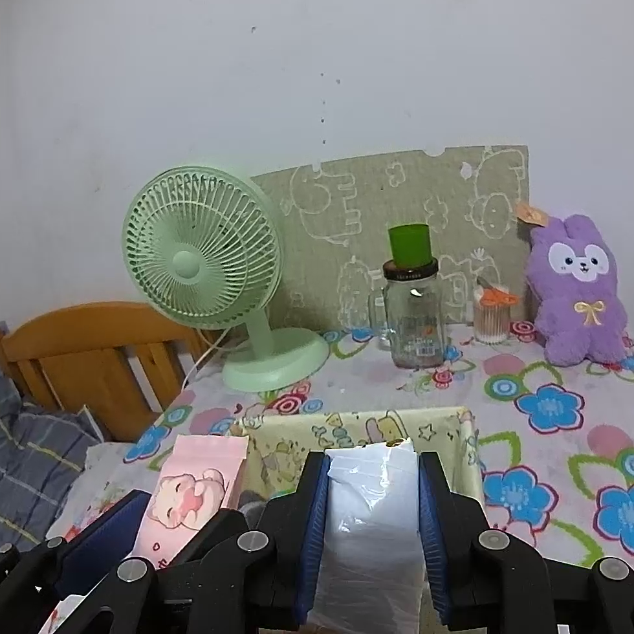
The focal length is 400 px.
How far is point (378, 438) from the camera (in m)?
0.308
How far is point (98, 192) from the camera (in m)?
0.602
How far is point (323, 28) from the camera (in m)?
0.427
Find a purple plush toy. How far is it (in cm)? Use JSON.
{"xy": [573, 272], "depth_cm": 46.6}
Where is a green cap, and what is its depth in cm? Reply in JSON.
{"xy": [411, 240], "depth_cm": 46.1}
